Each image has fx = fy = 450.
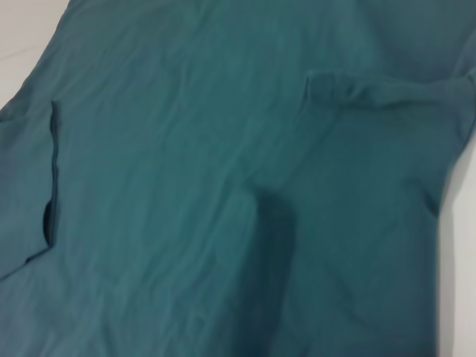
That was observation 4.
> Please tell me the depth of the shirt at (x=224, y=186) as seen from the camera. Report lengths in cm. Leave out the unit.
31
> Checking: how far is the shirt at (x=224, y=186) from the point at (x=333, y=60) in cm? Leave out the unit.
11
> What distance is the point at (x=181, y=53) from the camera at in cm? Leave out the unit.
41
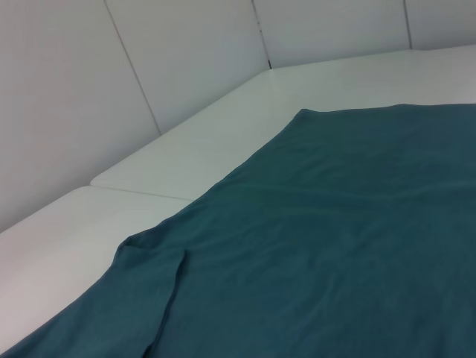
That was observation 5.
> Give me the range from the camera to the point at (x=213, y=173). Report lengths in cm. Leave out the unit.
70
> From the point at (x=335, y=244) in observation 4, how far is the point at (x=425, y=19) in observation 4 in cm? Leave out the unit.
15
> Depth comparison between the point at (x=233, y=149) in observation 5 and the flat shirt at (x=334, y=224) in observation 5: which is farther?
point at (x=233, y=149) in observation 5
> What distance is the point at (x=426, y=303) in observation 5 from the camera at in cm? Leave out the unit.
33
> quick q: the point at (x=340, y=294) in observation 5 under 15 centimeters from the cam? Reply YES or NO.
NO
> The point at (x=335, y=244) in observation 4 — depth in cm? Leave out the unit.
24
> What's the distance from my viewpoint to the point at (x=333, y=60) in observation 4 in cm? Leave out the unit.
30
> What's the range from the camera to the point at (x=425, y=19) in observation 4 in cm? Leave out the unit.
27
